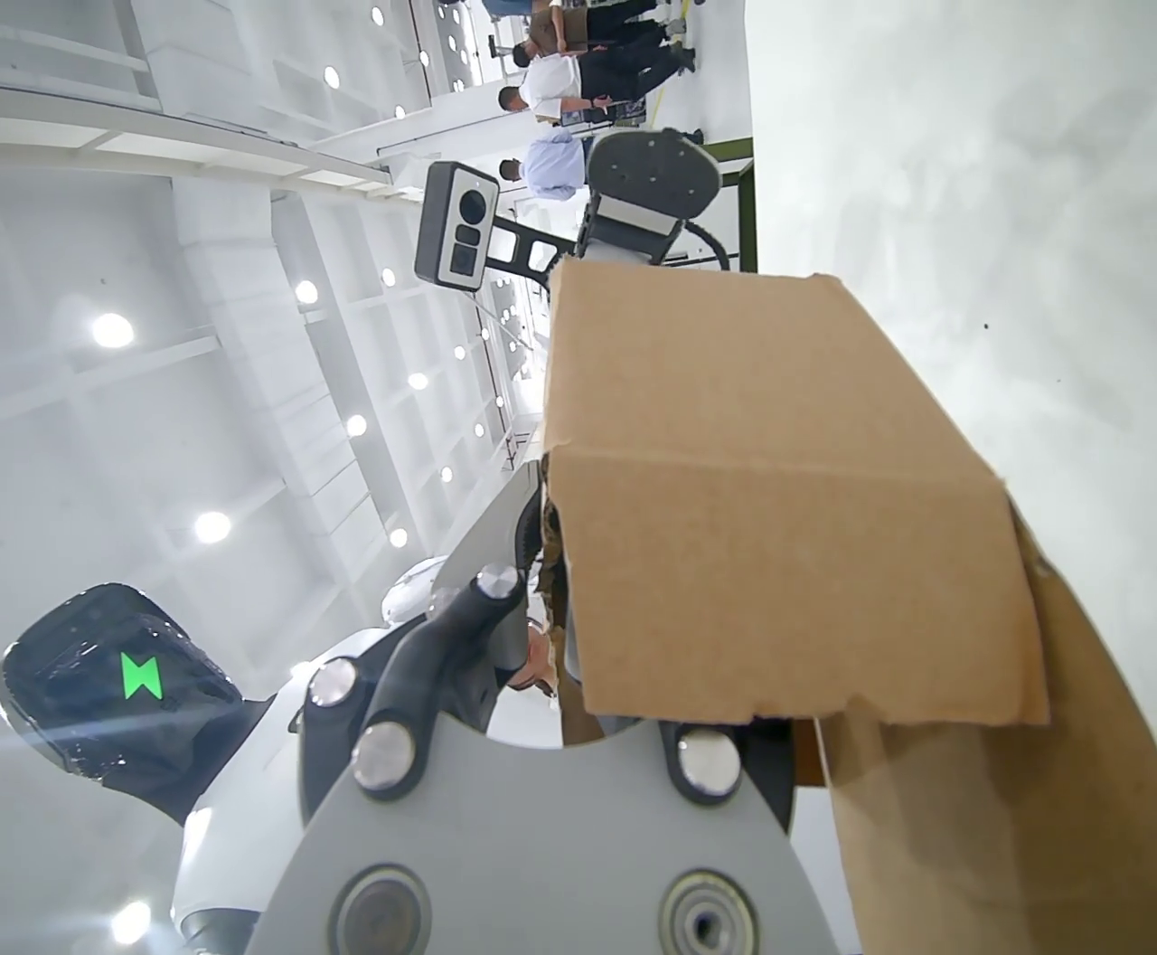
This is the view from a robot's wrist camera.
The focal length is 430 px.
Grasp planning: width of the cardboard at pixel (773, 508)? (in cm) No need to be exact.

7 cm

